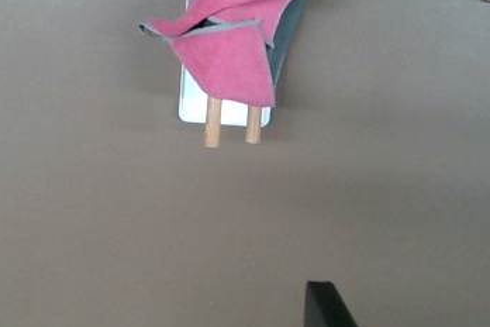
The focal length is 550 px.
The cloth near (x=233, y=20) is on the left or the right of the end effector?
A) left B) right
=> B) right
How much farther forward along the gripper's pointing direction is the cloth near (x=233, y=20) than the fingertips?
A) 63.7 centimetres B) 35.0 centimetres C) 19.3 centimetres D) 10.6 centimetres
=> B) 35.0 centimetres
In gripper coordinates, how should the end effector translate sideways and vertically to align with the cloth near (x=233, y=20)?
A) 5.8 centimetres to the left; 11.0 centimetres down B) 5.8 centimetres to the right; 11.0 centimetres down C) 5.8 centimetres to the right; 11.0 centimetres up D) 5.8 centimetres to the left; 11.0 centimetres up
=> C) 5.8 centimetres to the right; 11.0 centimetres up
